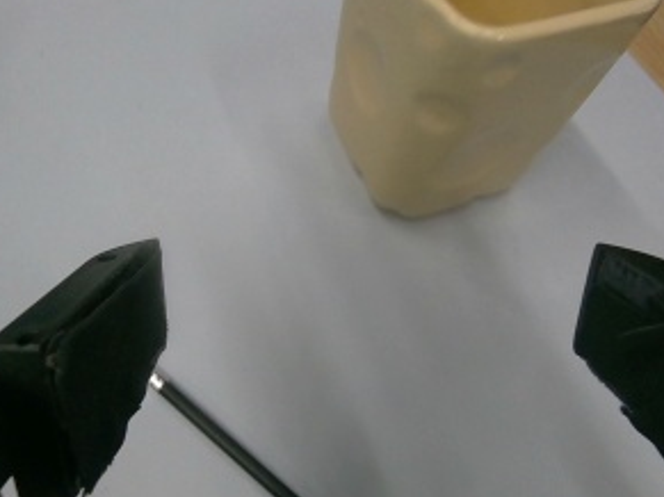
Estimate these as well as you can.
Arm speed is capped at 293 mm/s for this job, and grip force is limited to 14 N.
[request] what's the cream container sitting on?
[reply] a pale grey-white surface
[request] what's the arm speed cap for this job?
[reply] The arm speed is capped at 293 mm/s.
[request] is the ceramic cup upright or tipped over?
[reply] upright
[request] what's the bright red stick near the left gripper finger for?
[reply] not red, the stick is dark
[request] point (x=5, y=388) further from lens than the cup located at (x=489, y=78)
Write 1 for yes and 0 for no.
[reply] 0
